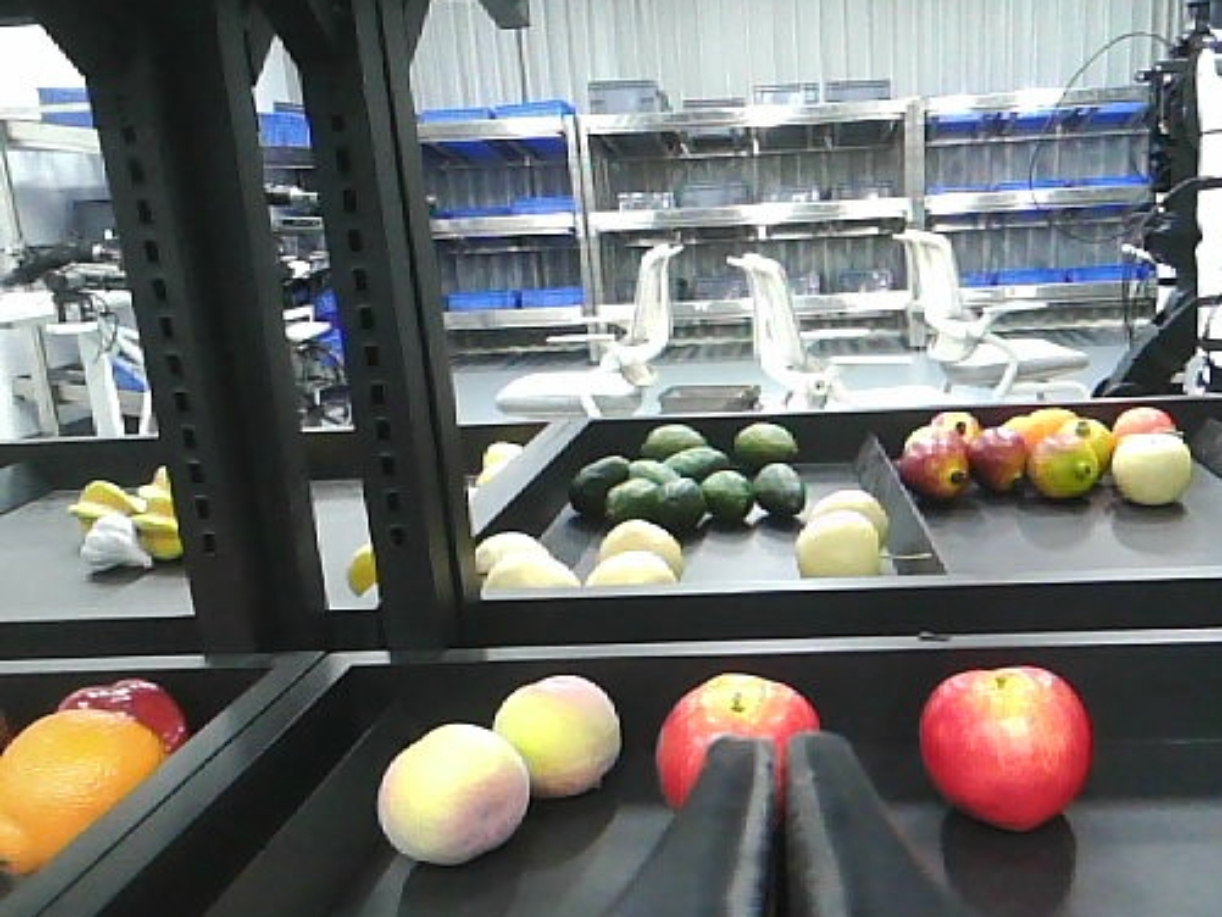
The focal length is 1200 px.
Need depth of the apple at (1006,732) from the camera. Roughly is fine. Answer: Its depth is about 67 cm.
Can the hand, opened 6 cm, get around the apple at (1006,732)? True or false? Answer: False.
